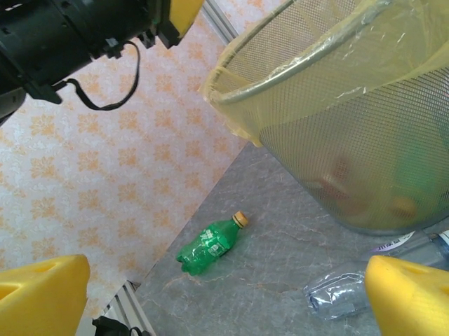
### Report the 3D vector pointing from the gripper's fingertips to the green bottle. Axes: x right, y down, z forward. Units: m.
-0.019, 0.104, 0.433

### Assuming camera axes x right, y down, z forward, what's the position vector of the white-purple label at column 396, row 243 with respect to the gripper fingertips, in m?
0.188, 0.051, 0.209

